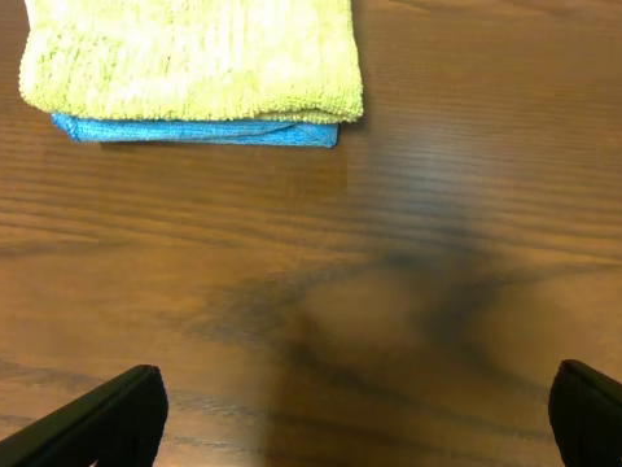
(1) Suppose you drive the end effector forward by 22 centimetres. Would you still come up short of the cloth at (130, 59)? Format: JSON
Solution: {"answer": false}
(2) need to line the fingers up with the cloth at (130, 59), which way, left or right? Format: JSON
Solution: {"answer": "left"}
